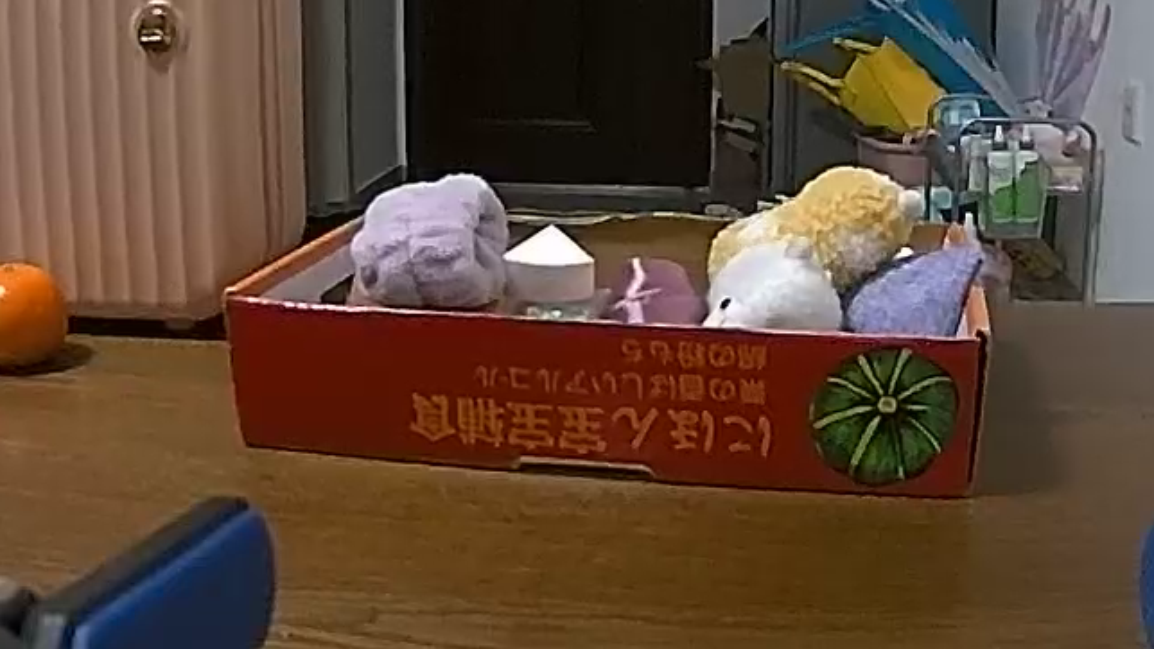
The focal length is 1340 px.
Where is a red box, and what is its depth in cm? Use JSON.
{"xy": [365, 380], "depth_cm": 56.2}
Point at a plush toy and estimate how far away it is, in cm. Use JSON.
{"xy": [424, 251], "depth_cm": 57.1}
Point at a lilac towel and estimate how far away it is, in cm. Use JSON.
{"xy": [923, 293], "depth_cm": 60.5}
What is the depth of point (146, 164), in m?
0.713
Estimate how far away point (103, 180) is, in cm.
71.4
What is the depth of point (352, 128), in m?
4.582
